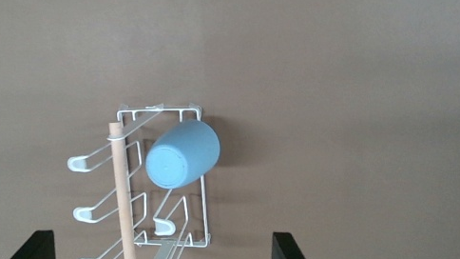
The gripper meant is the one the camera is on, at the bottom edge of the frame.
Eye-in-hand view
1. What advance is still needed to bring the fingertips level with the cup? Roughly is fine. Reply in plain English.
10 inches in the pointing direction.
